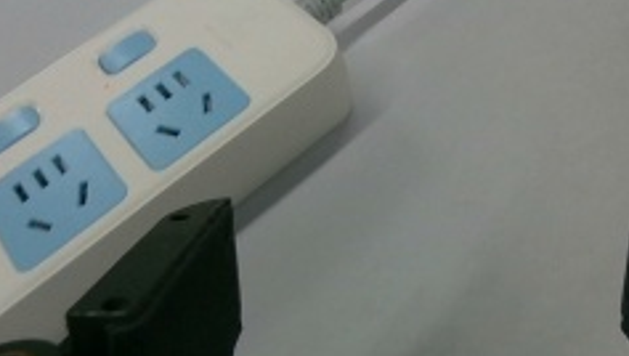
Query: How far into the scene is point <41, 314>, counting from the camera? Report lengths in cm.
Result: 16.3 cm, roughly.
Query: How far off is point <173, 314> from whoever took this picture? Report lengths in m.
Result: Point <173, 314> sits about 0.077 m away.
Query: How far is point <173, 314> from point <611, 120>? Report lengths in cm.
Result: 15.4 cm or so.
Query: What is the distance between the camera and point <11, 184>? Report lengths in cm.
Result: The camera is 17.6 cm from point <11, 184>.
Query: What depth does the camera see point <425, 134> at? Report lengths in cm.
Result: It's about 18.8 cm away.
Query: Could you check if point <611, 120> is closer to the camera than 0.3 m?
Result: yes
